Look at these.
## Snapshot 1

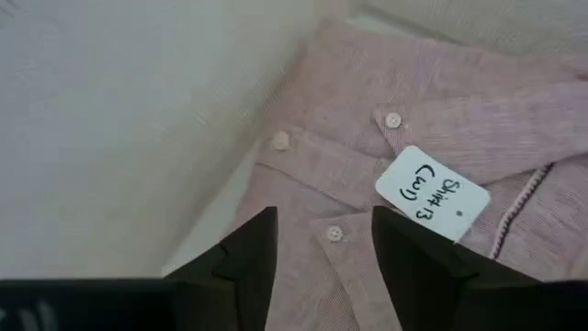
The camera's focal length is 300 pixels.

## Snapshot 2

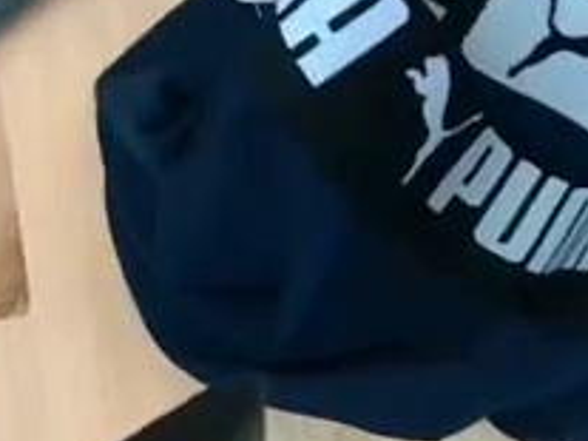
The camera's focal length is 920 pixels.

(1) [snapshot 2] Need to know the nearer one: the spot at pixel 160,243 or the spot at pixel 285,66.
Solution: The spot at pixel 285,66
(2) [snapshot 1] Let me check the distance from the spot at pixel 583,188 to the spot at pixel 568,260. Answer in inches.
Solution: 1.6 inches
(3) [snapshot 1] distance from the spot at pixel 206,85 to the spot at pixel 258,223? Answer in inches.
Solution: 5.6 inches
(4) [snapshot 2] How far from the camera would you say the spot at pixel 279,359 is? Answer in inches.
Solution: 8.6 inches
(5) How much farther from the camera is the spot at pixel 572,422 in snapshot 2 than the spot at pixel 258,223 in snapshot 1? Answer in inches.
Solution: 4.2 inches
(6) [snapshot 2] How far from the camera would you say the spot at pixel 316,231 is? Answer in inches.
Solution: 8.0 inches
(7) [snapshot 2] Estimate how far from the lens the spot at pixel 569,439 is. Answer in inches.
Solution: 7.9 inches
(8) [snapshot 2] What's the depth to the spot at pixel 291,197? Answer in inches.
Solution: 8.0 inches
